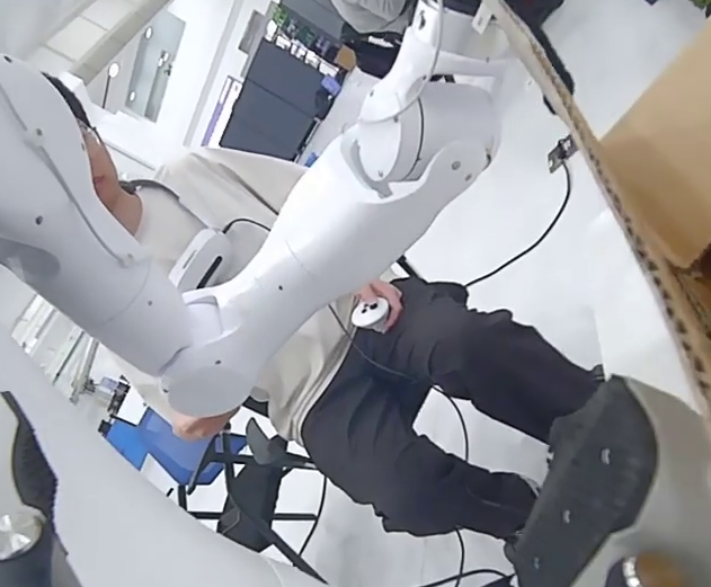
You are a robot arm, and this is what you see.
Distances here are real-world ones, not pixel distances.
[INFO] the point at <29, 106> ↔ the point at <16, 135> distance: 0.021 m
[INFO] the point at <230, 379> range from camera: 0.558 m
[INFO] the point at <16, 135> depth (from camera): 0.330 m
